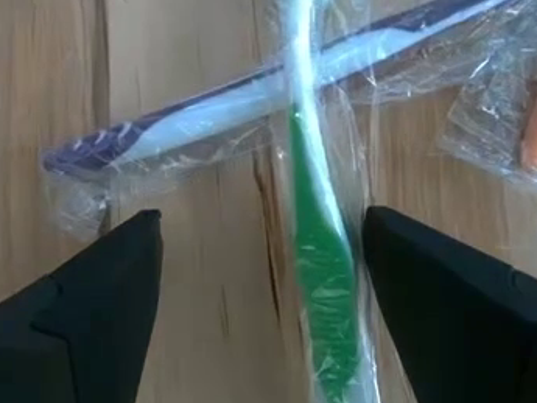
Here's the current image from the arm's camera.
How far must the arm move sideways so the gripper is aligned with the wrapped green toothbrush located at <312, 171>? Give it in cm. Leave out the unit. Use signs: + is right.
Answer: 0.6
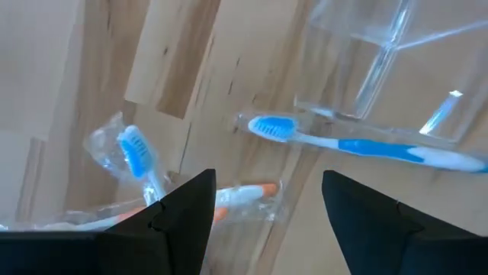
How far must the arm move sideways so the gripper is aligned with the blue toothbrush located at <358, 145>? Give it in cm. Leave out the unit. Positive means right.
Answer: 6.9
